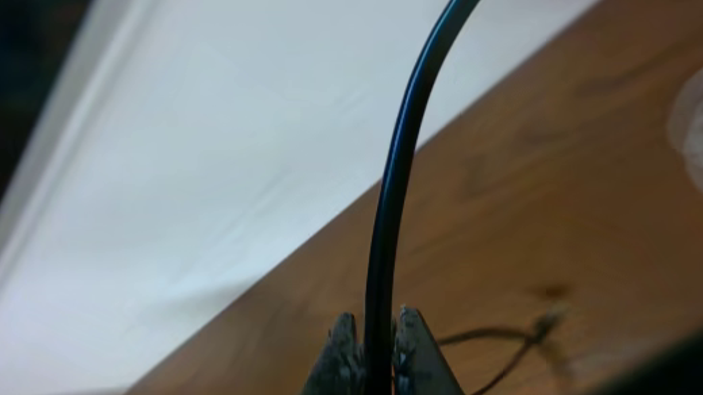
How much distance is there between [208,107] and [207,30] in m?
0.084

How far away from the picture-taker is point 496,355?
456mm

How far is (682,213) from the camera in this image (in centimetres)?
36.2

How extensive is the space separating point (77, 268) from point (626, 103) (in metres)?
0.678

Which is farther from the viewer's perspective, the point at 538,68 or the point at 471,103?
the point at 471,103

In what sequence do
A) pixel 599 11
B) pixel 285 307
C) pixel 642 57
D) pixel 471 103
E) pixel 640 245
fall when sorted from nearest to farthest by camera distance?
pixel 640 245, pixel 642 57, pixel 599 11, pixel 471 103, pixel 285 307

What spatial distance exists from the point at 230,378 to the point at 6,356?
1.213ft

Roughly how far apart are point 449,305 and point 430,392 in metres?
0.467

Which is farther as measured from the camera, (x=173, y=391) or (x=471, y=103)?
(x=173, y=391)

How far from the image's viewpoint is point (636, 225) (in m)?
0.385

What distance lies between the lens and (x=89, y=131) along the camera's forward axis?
0.414 meters

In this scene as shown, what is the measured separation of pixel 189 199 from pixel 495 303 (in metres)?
0.372

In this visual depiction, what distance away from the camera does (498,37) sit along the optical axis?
1.469 ft

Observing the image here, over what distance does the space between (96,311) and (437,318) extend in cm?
54.4

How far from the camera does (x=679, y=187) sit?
367 mm

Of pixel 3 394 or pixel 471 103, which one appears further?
pixel 3 394

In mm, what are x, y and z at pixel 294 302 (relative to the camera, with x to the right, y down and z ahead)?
(-91, 167, 705)

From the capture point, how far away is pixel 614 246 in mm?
395

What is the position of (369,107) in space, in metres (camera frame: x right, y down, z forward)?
(0.021, -0.100, 0.486)

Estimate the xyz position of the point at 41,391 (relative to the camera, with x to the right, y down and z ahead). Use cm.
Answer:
(-65.1, 40.8, 94.3)

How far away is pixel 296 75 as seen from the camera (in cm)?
42.1

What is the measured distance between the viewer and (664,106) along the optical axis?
1.268 ft

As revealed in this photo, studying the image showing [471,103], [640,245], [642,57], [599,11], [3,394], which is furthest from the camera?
[3,394]
